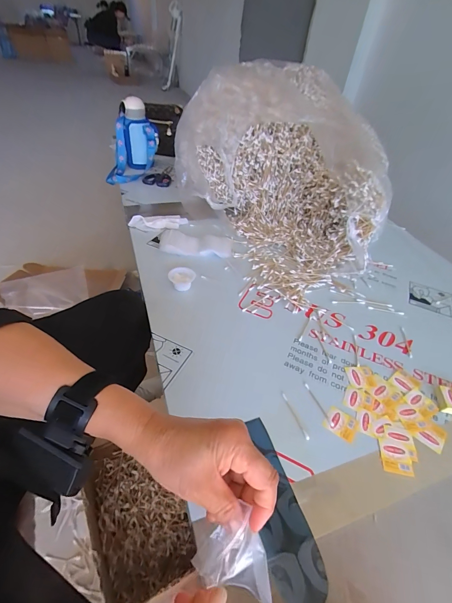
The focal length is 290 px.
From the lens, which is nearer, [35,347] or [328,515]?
[35,347]

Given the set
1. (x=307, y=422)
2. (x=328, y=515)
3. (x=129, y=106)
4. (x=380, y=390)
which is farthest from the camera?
(x=129, y=106)

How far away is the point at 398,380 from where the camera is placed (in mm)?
489

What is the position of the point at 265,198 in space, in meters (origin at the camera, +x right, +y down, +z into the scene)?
(0.109, -0.285, 0.815)

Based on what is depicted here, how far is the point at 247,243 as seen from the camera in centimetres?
74.5

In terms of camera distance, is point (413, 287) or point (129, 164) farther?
point (129, 164)

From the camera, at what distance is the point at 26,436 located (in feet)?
0.84

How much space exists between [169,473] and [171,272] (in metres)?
0.43

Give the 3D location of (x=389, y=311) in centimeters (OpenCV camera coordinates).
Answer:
(33.9, 2.0, 61.1)

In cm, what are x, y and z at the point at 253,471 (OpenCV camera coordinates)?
(2.1, 13.0, 22.5)

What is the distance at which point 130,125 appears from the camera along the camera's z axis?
0.98 m

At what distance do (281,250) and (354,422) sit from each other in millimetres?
441

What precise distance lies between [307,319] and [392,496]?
301 millimetres

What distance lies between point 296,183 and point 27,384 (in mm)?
787

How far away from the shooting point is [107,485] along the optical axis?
713 mm

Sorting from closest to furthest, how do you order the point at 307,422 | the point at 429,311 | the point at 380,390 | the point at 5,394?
1. the point at 5,394
2. the point at 307,422
3. the point at 380,390
4. the point at 429,311

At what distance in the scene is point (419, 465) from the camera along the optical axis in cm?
39.5

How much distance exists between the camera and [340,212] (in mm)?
672

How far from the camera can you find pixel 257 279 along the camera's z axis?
25.56 inches

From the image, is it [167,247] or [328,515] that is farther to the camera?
[167,247]

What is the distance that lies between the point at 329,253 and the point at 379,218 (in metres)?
0.13

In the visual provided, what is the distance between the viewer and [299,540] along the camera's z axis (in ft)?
1.07

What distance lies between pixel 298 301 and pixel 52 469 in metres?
0.48
